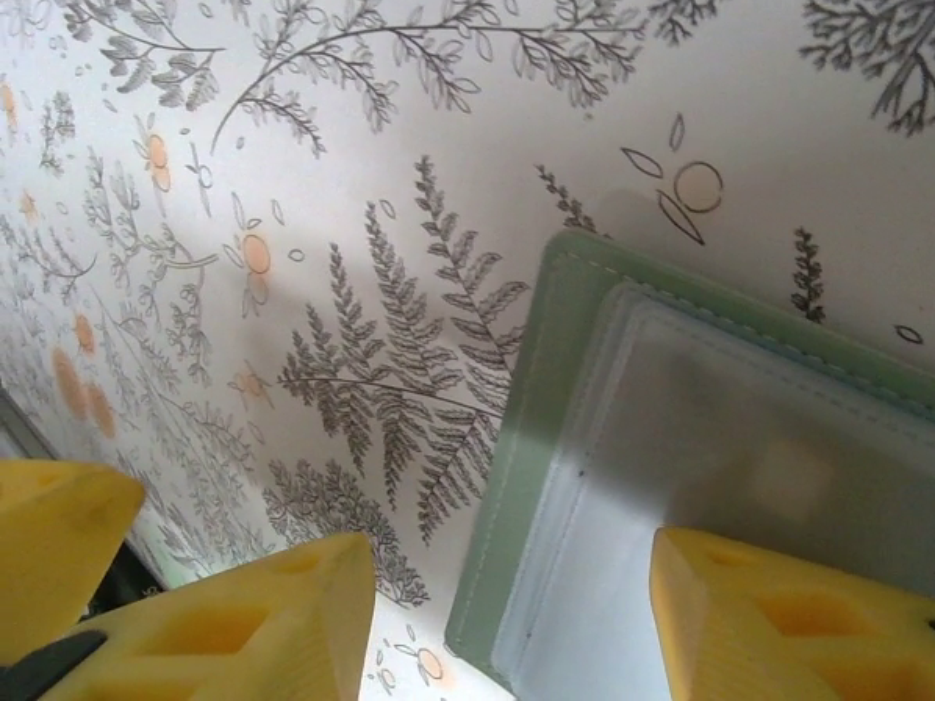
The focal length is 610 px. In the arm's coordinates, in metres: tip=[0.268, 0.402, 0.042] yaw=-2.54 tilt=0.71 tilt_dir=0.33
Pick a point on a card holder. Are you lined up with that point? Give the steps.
Card holder: pixel (532, 420)
Where the gripper would land if it went straight down: (596, 492)
Offset right in the picture: about -0.015 m
Offset up in the picture: about 0.010 m
Picture right, in the arm's axes = (cos(yaw), sin(yaw)) = (cos(-2.54), sin(-2.54)) = (-0.824, -0.566)
Picture up, in the arm's axes = (-sin(yaw), cos(yaw)) = (0.566, -0.824)
Move = offset right * picture right + offset up * picture up = -0.015 * (-0.824, -0.566) + 0.010 * (0.566, -0.824) = (0.018, 0.000) m
Goal = tip + move = (0.268, 0.402) + (0.018, 0.000) = (0.286, 0.402) m
Distance to move = sqrt(0.018^2 + 0.000^2) = 0.018 m
Lined up (within 0.02 m)? 0.018 < 0.02, so yes
